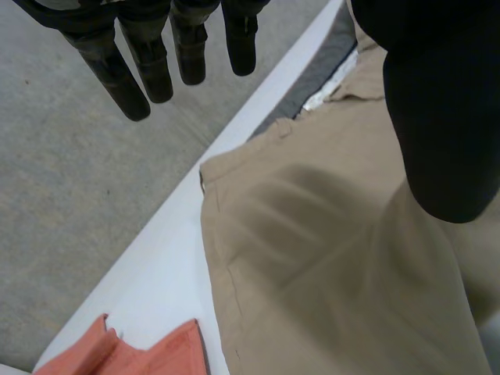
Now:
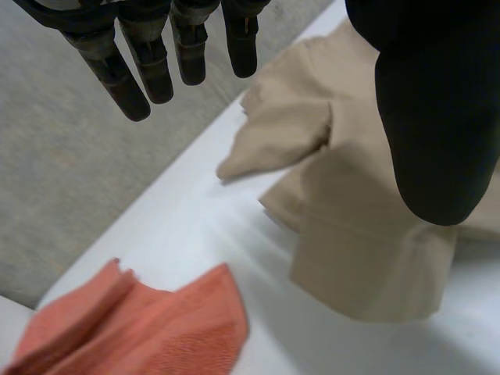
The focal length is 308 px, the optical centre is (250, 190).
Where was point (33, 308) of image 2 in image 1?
[30, 371]
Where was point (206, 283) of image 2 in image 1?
[175, 340]
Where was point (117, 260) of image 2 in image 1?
[105, 316]
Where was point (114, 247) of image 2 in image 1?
[104, 301]
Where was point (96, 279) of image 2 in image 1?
[84, 337]
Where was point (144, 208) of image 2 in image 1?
[132, 258]
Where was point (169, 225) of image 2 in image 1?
[152, 276]
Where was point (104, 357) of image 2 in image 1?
out of view
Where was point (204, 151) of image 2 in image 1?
[185, 196]
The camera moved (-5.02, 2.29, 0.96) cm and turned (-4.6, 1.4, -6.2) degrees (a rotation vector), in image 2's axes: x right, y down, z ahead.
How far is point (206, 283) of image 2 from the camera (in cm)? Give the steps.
Match in image 1: (175, 340)
Lens distortion: small
Without the rotation = (175, 340) rotated by (4.6, -1.4, 6.2) degrees = (156, 302)
Shift in x = 156 - 206 = -50 px
Pixels from centre = 156 - 250 = -94 px
Depth = (focal length × move right - pixels from centre × move ahead) / shift = (308 × (-5.02) - (-94) × 0.96) / (-50) = (-1546.16 - (-90.24)) / (-50) = -1455.92 / (-50) = 29.1 cm
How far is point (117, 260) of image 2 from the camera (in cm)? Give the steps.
Match in image 1: (105, 316)
Lens distortion: small
Without the rotation = (105, 316) rotated by (4.6, -1.4, 6.2) degrees = (88, 273)
Shift in x = 88 - 117 = -29 px
Pixels from centre = 88 - 250 = -162 px
Depth = (focal length × move right - pixels from centre × move ahead) / shift = (308 × (-5.02) - (-162) × 0.96) / (-29) = (-1546.16 - (-155.52)) / (-29) = -1390.64 / (-29) = 48.0 cm
